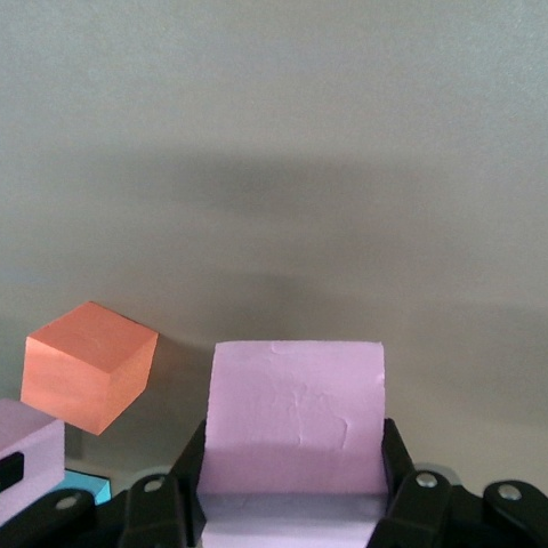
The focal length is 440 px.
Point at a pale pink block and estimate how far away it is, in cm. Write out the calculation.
Position in the image: (296, 416)
Edge pixels: (207, 417), (384, 417)
Span in pixels = 384 - 207 = 177 px
Physical span: about 5.6 cm
Depth = focal length * physical span / span in pixels = 440 * 5.6 / 177 = 13.9 cm
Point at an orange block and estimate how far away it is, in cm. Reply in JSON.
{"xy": [88, 360], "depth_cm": 28.6}
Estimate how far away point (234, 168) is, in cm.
27.9
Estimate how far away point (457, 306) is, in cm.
28.1
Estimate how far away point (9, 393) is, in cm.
39.6
